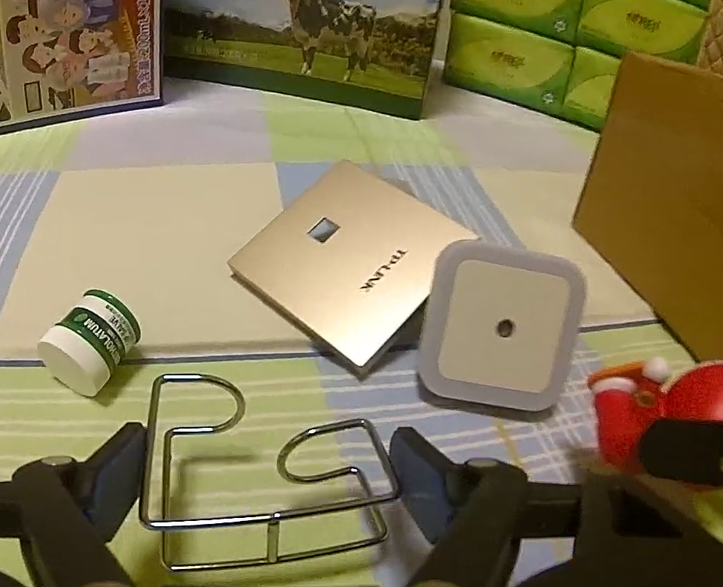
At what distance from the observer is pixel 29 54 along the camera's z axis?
330 mm

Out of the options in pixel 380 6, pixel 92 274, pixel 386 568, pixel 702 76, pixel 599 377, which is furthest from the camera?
pixel 380 6

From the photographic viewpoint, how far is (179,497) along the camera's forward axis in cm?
17.5

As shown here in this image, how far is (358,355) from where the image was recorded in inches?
9.07

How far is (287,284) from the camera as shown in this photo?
25.3 centimetres

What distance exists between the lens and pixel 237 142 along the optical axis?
1.262 feet

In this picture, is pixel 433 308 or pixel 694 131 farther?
pixel 694 131

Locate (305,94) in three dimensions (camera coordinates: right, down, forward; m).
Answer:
(-0.045, -0.174, 0.469)

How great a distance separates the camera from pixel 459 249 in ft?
0.71

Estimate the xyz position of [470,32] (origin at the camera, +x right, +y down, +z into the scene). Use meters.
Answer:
(0.119, -0.264, 0.522)

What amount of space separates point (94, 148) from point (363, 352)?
25.7cm

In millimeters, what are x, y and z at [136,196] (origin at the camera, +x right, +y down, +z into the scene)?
(-133, -59, 312)

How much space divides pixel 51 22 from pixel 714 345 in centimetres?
47.5

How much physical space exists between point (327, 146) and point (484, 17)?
256mm

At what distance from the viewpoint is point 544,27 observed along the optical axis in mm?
491

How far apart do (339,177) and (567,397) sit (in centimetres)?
15.6

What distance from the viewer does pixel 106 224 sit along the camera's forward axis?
0.29 meters

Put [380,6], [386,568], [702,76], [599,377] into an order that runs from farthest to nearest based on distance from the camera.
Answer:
[380,6]
[702,76]
[599,377]
[386,568]

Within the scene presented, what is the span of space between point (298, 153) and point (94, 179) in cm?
14.2

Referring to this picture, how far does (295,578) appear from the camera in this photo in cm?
16.0

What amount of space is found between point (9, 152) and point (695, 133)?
1.440 ft

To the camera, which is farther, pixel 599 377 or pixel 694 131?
pixel 694 131

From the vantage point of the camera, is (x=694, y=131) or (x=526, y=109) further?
(x=526, y=109)
